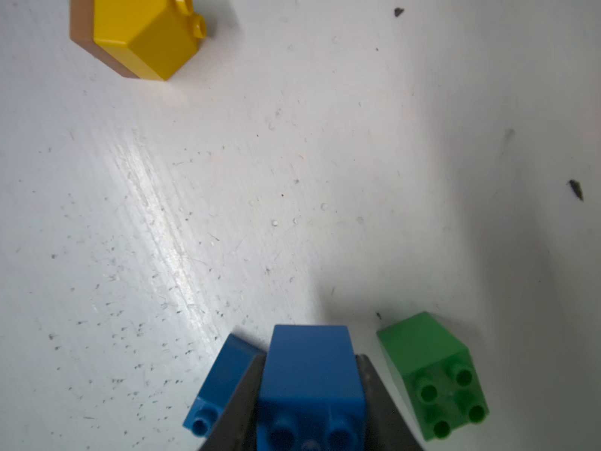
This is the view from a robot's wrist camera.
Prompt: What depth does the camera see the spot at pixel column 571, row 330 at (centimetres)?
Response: 14.9 cm

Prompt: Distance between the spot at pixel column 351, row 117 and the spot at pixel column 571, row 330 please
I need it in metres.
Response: 0.179 m

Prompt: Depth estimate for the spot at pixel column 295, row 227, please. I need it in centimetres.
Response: 14.1 cm

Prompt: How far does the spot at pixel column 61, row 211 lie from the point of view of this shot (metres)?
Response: 0.139 m

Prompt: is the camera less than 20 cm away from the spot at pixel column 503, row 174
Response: yes

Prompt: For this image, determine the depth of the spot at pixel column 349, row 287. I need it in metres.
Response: 0.145 m

